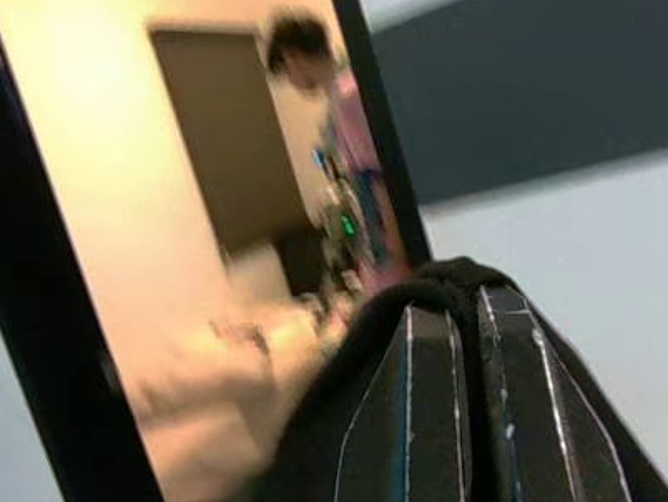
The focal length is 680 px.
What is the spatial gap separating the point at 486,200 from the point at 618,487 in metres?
0.679

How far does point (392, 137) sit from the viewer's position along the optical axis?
0.770 meters

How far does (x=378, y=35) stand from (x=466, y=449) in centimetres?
72.9

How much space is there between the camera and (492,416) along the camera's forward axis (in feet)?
0.243

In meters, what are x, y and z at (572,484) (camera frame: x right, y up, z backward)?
(0.024, -0.023, -0.067)

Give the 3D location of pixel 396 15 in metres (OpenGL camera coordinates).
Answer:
(0.068, 0.259, -0.734)

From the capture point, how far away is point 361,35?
75.3cm

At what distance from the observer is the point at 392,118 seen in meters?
0.766

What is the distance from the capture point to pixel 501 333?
0.276 ft

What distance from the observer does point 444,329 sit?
8.6 cm

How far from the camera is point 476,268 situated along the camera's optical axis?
0.104m

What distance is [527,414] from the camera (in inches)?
2.86

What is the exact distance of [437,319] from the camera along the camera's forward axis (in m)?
0.089

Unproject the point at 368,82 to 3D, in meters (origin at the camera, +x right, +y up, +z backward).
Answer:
(0.039, 0.192, -0.768)
